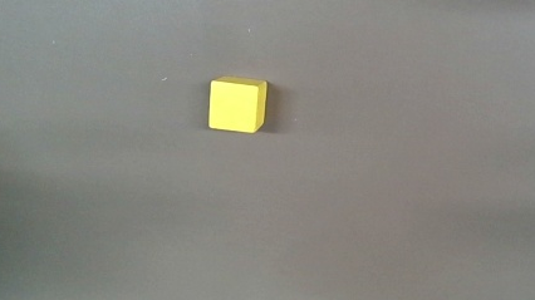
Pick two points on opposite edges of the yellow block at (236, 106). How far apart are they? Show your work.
Physical span ≈ 5.4 cm
Edges: (234, 130), (240, 78)
Span in pixels = √((240 − 234)² + (130 − 78)²) = 52 px
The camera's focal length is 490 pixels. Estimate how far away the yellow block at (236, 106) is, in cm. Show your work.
Depth = focal length × physical span ÷ span in pixels = 490 × 5.4 ÷ 52 = 50.9 cm
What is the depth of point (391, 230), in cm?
57.2
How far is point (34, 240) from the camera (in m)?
0.602
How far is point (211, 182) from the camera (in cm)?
57.0
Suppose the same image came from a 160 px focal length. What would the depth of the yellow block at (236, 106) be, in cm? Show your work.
Depth = focal length × physical span ÷ span in pixels = 160 × 5.4 ÷ 52 = 16.6 cm
